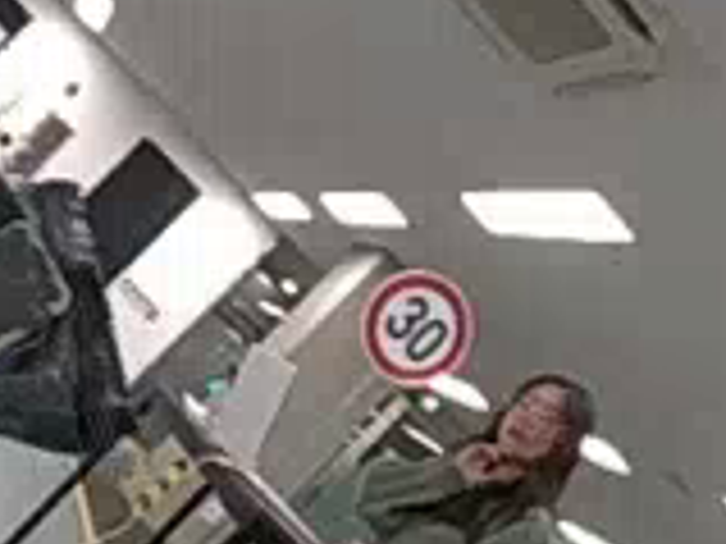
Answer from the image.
Relative to the camera, the spot at column 463, row 61 sits at a depth of three hundred ninety-eight centimetres.
Of the spot at column 687, row 43 and the spot at column 84, row 107, the one farther from the camera is the spot at column 84, row 107.
The range from the camera to the spot at column 463, row 112 is four hundred thirty centimetres.
In this image, the depth of the spot at column 687, row 25 is roughly three hundred one centimetres.
The distance between the lens and the spot at column 591, row 70 is three hundred forty-eight centimetres.
In the real scene, the spot at column 591, row 70 and the spot at column 614, row 176 are separated by fifty-four centimetres, point to point.
As far as I can tell, the spot at column 614, row 176 is three hundred eighty-eight centimetres from the camera.
